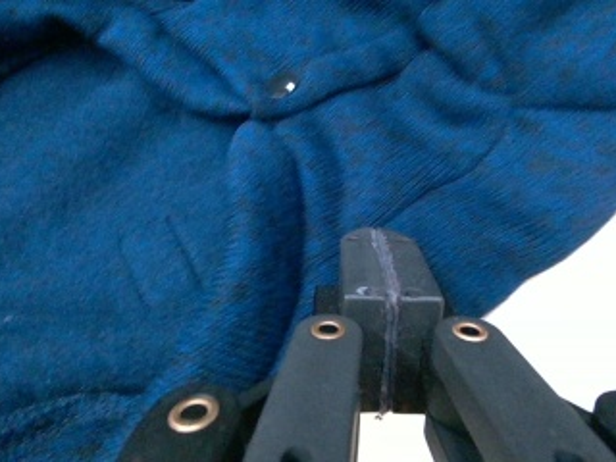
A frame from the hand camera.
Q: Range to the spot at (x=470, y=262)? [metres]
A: 0.111
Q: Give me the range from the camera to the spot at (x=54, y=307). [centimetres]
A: 14.1
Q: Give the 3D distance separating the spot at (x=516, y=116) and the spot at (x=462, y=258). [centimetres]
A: 7.0
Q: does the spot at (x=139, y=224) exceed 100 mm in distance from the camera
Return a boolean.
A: true
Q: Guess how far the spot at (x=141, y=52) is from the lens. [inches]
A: 6.9
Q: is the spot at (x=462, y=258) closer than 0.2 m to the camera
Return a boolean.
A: true
